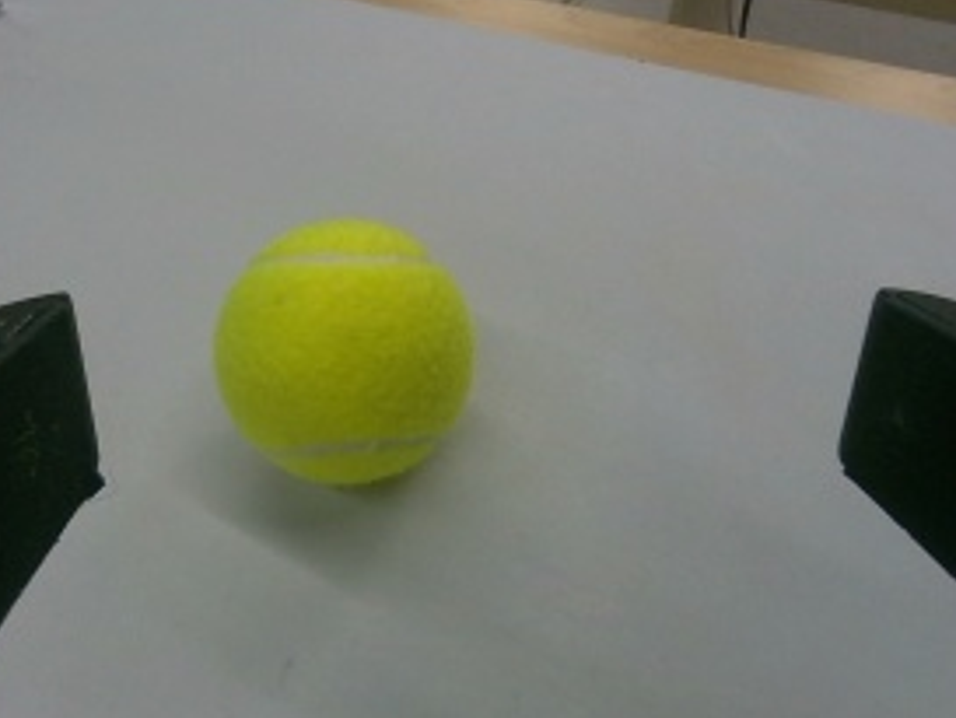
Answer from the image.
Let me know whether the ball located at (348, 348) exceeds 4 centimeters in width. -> Yes.
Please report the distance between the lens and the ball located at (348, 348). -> 17 centimeters from the camera.
